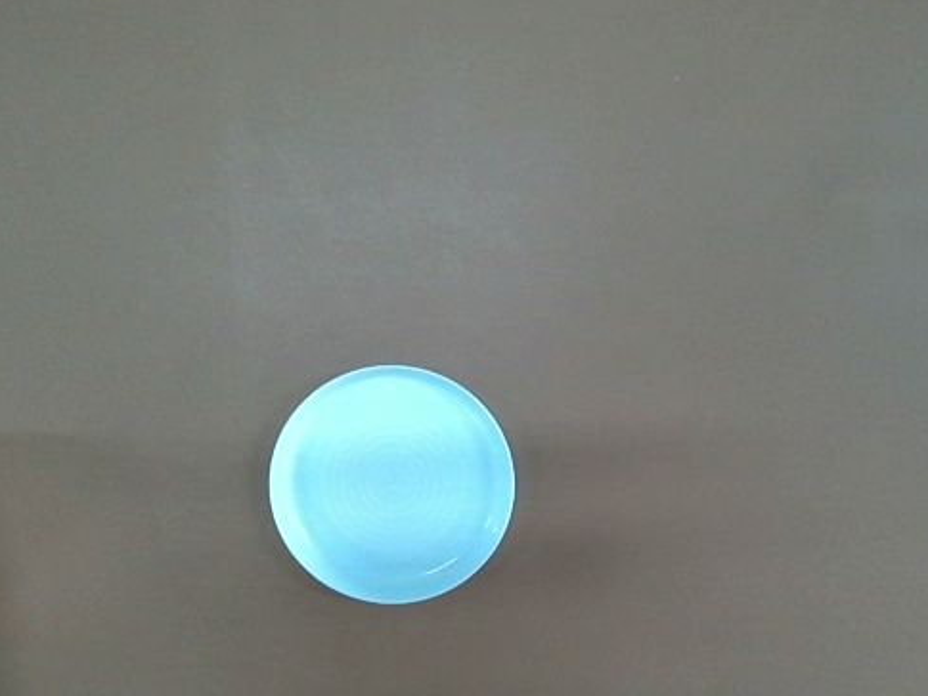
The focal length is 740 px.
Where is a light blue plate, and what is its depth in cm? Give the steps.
Position in the image: (391, 465)
Opposite edges: (270, 484), (513, 484)
Size in the image = 513 - 270 = 243 px
Actual size ~ 18.4 cm
Distance = focal length * actual size / size in the image = 740 * 18.4 / 243 = 56.0 cm
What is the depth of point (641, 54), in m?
0.53
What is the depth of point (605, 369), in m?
0.57
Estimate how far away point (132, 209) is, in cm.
53.0
